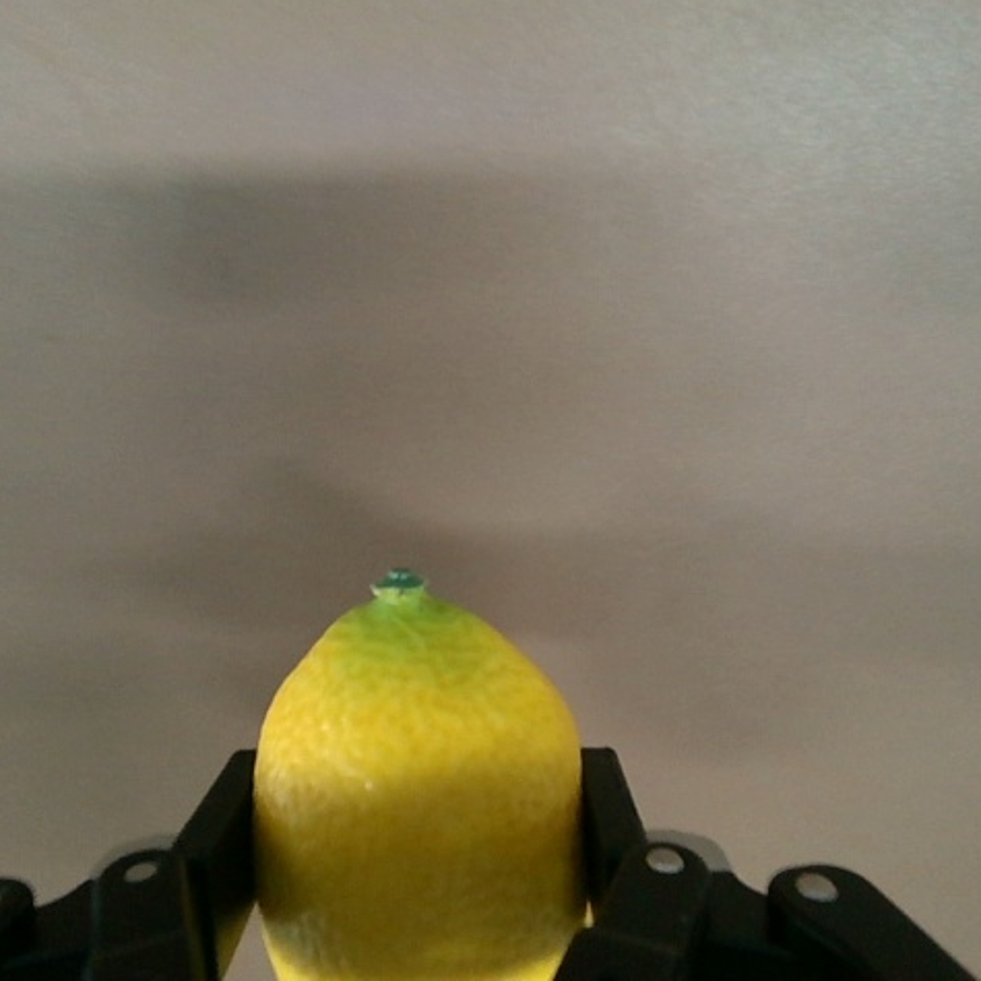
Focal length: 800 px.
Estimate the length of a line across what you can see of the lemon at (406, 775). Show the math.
Physical size: about 5.3 cm
Edge pixels: (255, 775), (579, 775)
Size in pixels = 579 - 255 = 324 px
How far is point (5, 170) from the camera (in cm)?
20.4
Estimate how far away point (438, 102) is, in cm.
18.8
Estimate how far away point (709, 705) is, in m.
0.241
